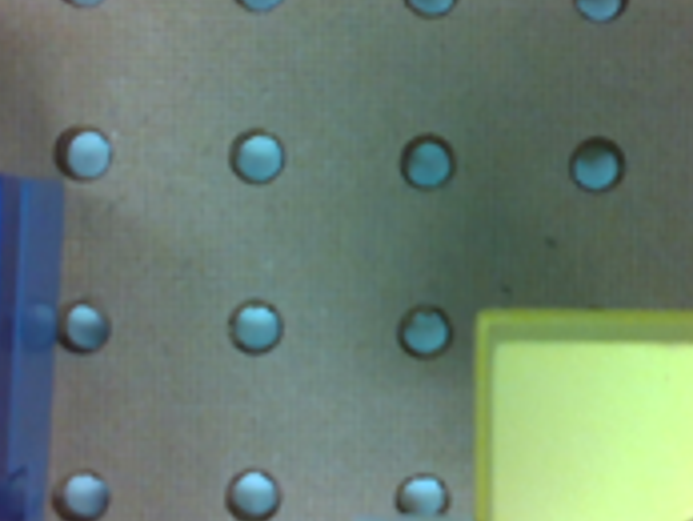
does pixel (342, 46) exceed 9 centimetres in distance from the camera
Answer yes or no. Yes.
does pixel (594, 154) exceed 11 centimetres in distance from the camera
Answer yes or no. Yes.
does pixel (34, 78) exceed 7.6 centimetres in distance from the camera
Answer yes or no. Yes.
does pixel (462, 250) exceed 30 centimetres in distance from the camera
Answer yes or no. No.
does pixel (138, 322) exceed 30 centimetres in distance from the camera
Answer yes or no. No.
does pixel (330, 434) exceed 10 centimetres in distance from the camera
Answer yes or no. Yes.
